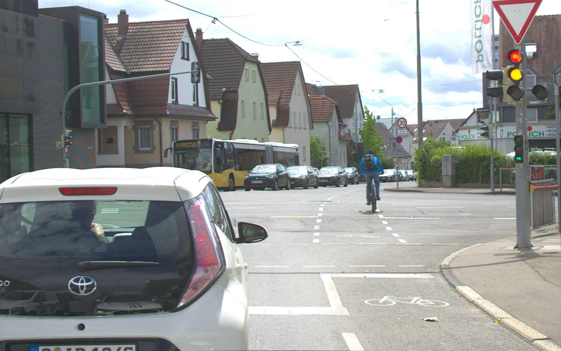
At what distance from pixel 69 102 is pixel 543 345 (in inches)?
1742

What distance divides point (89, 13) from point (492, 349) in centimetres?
4602

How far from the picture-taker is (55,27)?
49.3 metres

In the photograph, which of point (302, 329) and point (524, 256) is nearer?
point (302, 329)

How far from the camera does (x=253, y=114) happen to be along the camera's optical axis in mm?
77610

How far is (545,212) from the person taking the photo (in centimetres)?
1952

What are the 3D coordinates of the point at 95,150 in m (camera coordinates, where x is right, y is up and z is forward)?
(-9.70, 1.11, 53.20)

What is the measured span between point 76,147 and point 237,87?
29272 mm

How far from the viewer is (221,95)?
75.3m

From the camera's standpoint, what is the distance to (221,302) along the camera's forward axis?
4.91 meters

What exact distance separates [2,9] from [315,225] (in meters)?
25.5

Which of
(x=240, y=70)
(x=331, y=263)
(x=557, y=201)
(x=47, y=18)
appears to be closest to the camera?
(x=331, y=263)

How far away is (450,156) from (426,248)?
108 feet

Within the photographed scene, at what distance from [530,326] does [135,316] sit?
17.9 ft

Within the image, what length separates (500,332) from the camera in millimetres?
9145

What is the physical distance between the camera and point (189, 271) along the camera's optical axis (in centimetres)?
491

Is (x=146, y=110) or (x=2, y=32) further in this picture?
(x=146, y=110)

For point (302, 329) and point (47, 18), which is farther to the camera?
point (47, 18)

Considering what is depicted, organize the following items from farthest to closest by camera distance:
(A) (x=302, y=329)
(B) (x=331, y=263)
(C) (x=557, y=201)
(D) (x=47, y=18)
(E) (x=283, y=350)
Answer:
(D) (x=47, y=18) → (C) (x=557, y=201) → (B) (x=331, y=263) → (A) (x=302, y=329) → (E) (x=283, y=350)

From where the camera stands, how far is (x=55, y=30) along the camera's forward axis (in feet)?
162

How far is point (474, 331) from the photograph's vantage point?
360 inches

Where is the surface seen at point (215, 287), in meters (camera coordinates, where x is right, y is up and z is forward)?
(-0.31, -0.57, 4.96)

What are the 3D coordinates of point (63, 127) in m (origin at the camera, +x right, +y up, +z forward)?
(-10.70, 2.17, 49.79)
